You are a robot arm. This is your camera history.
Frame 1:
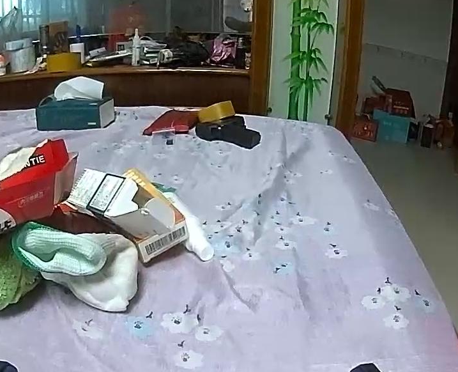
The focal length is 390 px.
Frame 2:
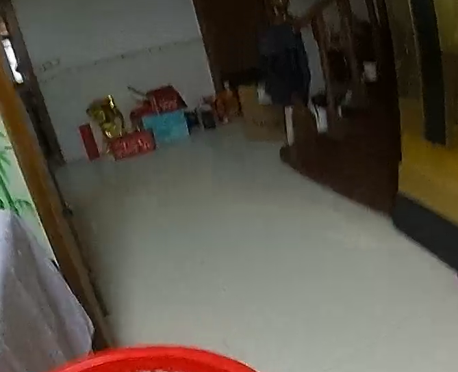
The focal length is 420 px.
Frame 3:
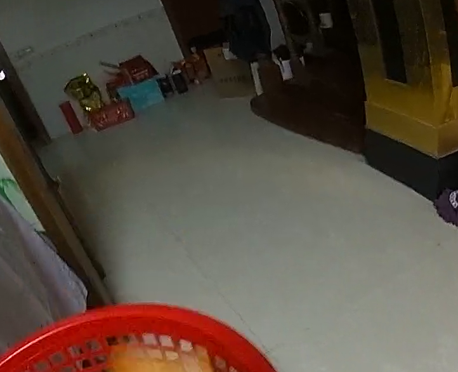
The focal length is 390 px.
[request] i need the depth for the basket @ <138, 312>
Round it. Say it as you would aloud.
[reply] twenty-one centimetres
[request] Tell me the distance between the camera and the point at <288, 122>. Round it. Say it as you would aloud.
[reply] two hundred sixty-four centimetres
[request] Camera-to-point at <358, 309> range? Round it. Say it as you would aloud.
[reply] one hundred seventeen centimetres
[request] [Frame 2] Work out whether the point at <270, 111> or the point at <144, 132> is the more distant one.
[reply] the point at <144, 132>
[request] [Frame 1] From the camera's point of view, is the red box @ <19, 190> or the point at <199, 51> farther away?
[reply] the point at <199, 51>
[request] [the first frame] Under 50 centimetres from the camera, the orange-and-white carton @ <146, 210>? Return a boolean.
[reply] true
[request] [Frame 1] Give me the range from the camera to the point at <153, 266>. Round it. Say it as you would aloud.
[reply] thirty-two centimetres
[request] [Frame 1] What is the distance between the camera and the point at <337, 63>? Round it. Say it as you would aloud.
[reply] one hundred eleven centimetres
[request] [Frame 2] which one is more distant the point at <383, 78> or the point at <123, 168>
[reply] the point at <123, 168>
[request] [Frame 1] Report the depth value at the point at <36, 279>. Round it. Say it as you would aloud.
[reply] twenty-five centimetres
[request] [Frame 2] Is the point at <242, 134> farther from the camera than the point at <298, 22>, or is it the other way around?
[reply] the point at <242, 134>
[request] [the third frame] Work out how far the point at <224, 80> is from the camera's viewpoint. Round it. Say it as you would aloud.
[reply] three hundred forty-eight centimetres
